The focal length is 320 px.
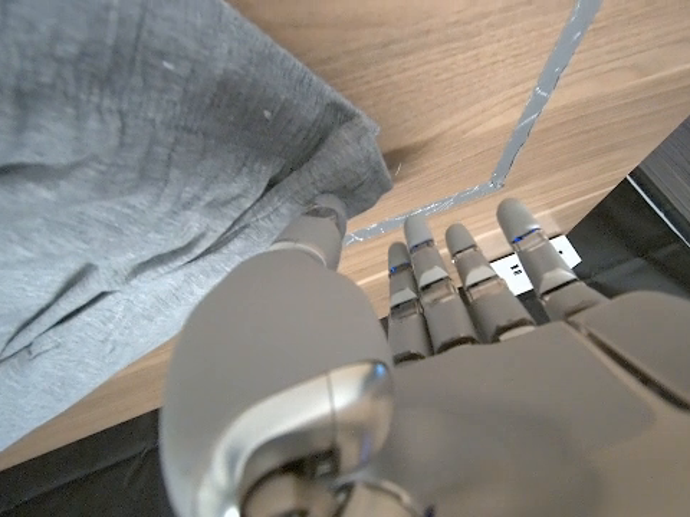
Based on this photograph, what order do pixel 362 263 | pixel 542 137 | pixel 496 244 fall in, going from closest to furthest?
pixel 542 137 → pixel 362 263 → pixel 496 244

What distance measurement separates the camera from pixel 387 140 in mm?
196

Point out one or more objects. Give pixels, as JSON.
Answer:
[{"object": "shorts", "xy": [94, 187]}]

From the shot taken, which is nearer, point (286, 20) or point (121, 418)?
point (286, 20)

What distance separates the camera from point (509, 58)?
0.174m

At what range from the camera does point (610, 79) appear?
0.709ft

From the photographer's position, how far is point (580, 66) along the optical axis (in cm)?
19.7

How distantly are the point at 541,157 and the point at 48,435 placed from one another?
2.098 feet

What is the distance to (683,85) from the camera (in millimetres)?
252

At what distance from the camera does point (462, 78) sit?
0.175 m

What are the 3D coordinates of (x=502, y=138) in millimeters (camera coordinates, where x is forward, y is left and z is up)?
(232, -117, 81)

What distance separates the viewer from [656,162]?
1.037 m

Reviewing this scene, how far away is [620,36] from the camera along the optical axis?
18.7 centimetres

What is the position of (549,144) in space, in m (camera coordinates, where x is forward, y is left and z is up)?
(0.258, -0.171, 0.087)

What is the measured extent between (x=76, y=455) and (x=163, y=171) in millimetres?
563

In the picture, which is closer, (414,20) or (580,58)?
(414,20)

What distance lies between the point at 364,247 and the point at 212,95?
0.198 meters

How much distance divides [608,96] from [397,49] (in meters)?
0.194
